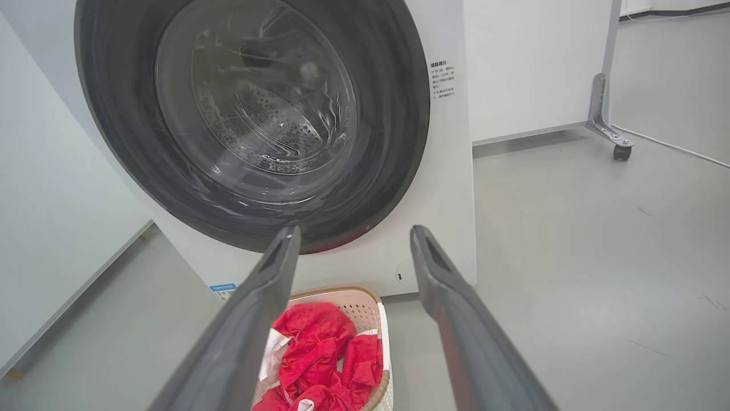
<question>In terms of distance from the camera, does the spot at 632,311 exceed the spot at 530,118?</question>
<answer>no</answer>
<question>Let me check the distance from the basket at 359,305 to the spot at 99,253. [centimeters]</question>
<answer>121.0 cm</answer>
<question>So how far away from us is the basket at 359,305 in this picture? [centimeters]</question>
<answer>55.0 cm</answer>
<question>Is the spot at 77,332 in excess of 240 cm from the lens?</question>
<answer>no</answer>
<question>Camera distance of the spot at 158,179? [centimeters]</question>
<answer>47.3 cm</answer>
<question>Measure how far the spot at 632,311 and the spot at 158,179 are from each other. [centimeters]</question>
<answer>89.4 cm</answer>
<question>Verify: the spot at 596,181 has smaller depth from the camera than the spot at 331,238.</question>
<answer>no</answer>
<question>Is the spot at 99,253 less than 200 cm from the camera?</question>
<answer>yes</answer>
